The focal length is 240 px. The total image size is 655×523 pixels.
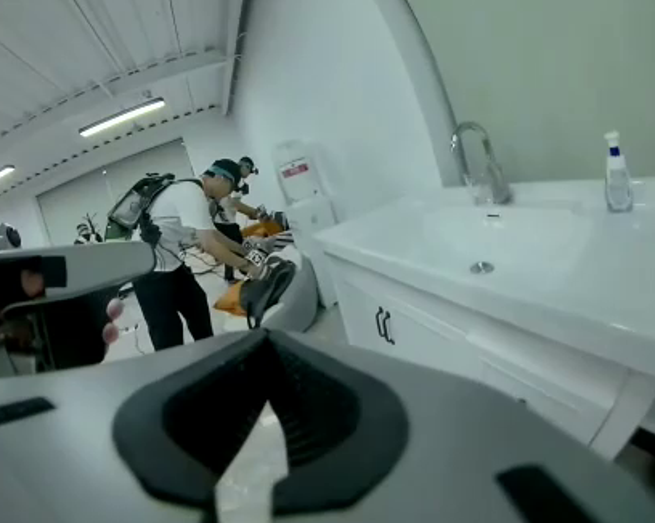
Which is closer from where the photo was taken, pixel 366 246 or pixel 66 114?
pixel 366 246

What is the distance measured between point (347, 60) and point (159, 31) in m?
1.968

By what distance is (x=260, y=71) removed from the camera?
1838 millimetres

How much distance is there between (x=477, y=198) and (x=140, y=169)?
4.224 m

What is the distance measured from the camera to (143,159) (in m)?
2.898

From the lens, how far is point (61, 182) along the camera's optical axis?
7.625 ft

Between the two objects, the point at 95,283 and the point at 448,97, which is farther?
the point at 448,97

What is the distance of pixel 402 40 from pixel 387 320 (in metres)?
1.011

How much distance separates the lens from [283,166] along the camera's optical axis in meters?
1.684

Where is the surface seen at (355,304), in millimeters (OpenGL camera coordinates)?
(103, -156, -913)

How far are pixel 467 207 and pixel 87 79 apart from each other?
333.3cm

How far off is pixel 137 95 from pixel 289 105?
7.226ft

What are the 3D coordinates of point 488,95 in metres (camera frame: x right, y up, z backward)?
(0.602, 0.540, -0.683)

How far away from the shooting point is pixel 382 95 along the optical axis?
90.7cm

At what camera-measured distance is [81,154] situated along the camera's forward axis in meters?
2.384

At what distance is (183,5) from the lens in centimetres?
108.9

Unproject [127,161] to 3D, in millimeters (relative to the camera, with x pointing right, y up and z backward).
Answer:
(-3121, 1489, -2785)

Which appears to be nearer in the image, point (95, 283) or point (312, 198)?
point (95, 283)

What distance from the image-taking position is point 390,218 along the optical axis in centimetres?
90.2

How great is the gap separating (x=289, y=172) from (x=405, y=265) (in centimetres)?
138.0

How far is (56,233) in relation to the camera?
2.469 m

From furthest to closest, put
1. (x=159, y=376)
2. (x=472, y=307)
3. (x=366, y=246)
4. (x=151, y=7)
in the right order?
(x=151, y=7), (x=366, y=246), (x=472, y=307), (x=159, y=376)

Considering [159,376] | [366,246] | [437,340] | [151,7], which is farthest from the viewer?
[151,7]
